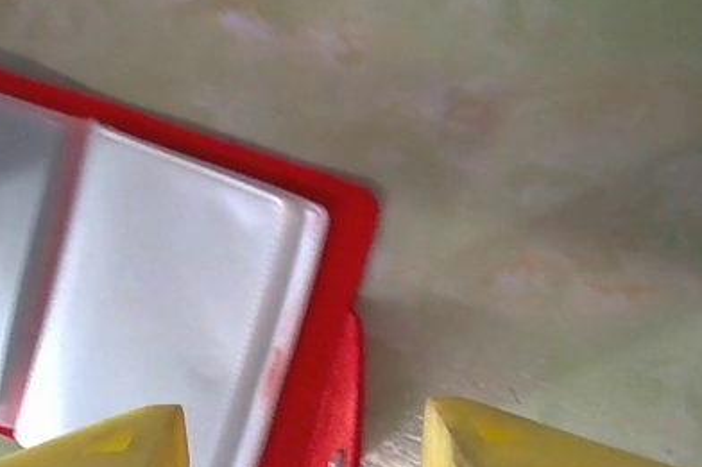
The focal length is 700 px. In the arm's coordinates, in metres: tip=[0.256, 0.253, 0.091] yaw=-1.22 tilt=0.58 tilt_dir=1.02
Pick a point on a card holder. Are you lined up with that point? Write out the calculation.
Card holder: at (163, 288)
Spot straight below the gripper: (428, 315)
Error right in the picture ≈ -0.071 m
Error up in the picture ≈ 0.004 m
Picture right, in the arm's axes = (cos(yaw), sin(yaw)) = (cos(-1.22), sin(-1.22)) = (0.344, -0.939)
Picture up, in the arm's axes = (-sin(yaw), cos(yaw)) = (0.939, 0.344)
Move = error right × picture right + error up × picture up = -0.071 × (0.344, -0.939) + 0.004 × (0.939, 0.344) = (-0.021, 0.068) m
Target = tip + move = (0.256, 0.253) + (-0.021, 0.068) = (0.235, 0.321) m
Distance to move = √((-0.021)² + 0.068²) = 0.071 m
Lined up (within 0.02 m)? 0.071 ≥ 0.02, so no
